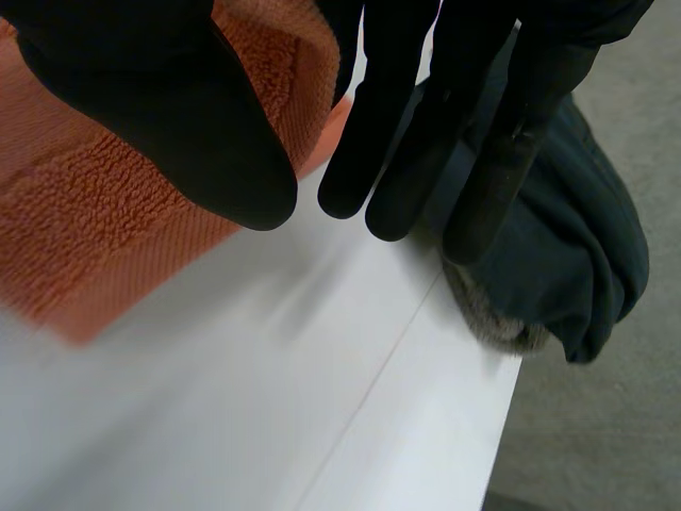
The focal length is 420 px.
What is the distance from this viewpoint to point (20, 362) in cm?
13.8

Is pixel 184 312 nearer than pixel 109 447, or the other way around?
pixel 109 447

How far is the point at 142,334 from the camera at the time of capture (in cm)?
16.5

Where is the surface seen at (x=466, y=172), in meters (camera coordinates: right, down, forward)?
(0.081, -0.049, 0.262)

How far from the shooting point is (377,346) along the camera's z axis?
0.253 m

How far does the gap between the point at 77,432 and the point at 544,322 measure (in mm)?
245

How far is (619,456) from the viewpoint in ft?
2.828

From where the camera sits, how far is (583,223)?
0.816 ft

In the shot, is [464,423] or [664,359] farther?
[664,359]

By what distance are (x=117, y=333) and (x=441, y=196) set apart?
191 millimetres

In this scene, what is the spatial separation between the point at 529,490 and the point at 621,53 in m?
1.017

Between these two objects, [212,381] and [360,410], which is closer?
[212,381]

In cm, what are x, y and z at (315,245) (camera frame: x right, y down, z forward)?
(-1.2, -0.4, 24.0)

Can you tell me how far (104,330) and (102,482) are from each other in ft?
0.173

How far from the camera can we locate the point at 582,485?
957mm

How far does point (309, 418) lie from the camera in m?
0.207

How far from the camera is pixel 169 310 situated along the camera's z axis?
0.175 metres

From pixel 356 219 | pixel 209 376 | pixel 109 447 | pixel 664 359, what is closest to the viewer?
pixel 109 447

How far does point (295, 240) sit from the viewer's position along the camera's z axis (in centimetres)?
23.1

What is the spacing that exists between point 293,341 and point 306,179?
0.312 ft

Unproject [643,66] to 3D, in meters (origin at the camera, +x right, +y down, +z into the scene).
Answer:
(0.389, -0.236, 0.527)

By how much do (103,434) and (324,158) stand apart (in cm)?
18.2

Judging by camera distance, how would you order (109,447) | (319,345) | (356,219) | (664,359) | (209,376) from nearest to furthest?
(109,447)
(209,376)
(319,345)
(356,219)
(664,359)
